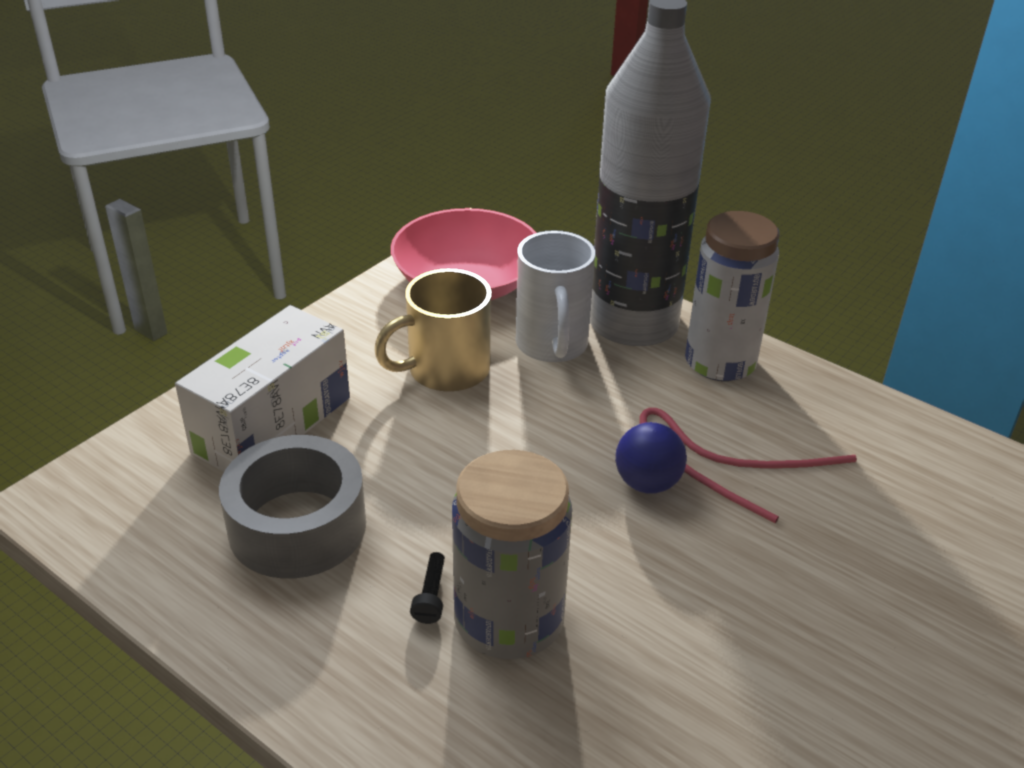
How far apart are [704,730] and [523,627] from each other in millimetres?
135

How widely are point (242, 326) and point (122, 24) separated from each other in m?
1.976

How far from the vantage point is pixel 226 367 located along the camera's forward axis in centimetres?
89.9

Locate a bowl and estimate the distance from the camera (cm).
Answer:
[463,246], 116.6 cm

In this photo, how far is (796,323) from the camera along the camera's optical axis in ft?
8.798

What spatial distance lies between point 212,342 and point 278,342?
1.728 metres

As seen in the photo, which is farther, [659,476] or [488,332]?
[488,332]

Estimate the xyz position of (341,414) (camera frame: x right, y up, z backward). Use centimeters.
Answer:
(-14.8, -2.6, -97.3)

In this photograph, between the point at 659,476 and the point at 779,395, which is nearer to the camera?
the point at 659,476

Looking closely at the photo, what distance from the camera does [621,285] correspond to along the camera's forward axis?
102.0 centimetres

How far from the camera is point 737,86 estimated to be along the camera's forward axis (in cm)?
372.2

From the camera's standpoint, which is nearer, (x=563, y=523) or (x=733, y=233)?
(x=563, y=523)

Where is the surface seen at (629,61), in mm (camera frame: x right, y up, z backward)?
(97, 265, -921)

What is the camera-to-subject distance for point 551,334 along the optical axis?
1.016m

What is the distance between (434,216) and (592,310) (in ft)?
0.677

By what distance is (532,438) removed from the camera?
37.53 inches

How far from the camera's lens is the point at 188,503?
2.906 ft

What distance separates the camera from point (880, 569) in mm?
846

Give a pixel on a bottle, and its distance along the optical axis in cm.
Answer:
(649, 183), 94.9 cm
